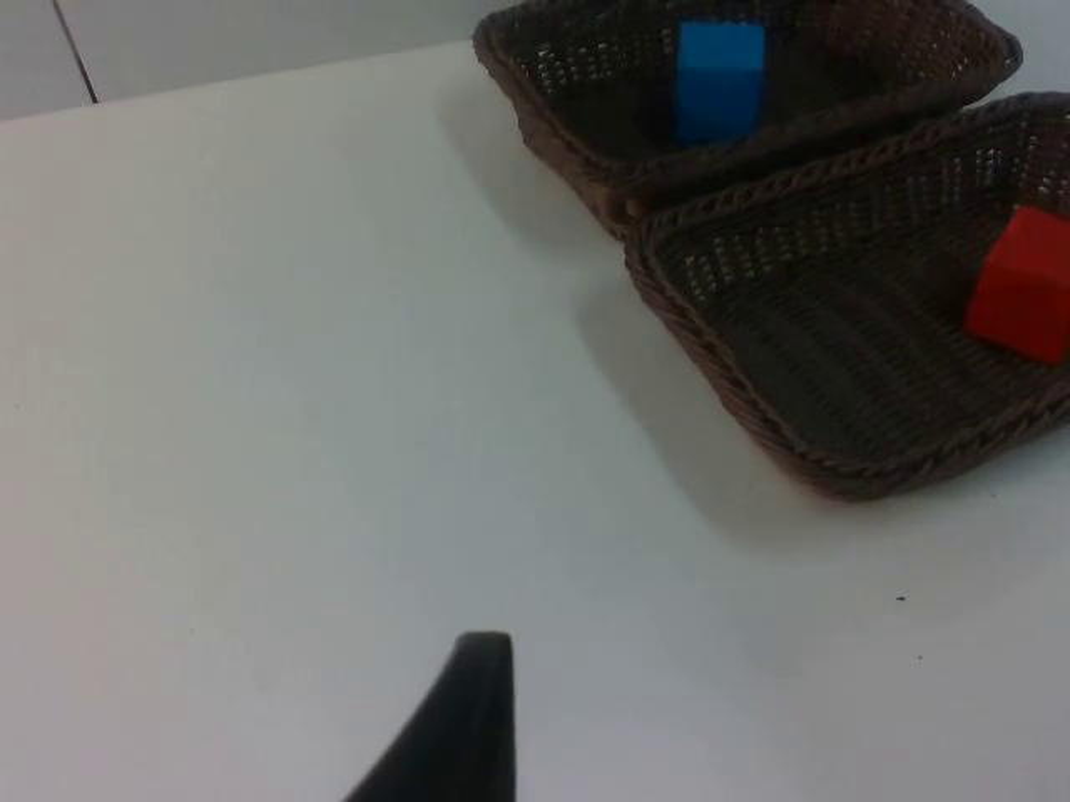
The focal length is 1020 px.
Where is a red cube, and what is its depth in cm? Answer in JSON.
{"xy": [1020, 284], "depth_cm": 49.2}
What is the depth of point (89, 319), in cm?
56.4
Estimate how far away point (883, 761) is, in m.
0.399
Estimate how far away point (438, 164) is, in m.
0.654
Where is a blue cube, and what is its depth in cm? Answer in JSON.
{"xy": [719, 79], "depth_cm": 59.4}
